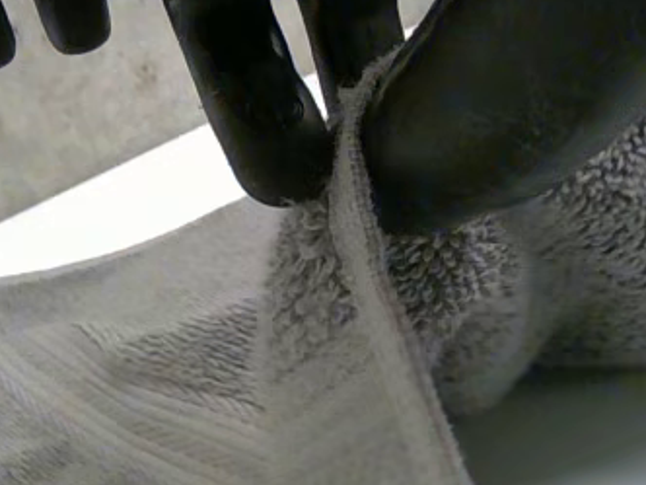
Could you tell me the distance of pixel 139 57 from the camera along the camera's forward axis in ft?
2.570

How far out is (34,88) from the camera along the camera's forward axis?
2.338 ft

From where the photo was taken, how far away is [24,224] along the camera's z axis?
676 mm

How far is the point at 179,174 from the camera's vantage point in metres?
0.699

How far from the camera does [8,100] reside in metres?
0.698

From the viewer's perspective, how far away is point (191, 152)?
0.756 meters
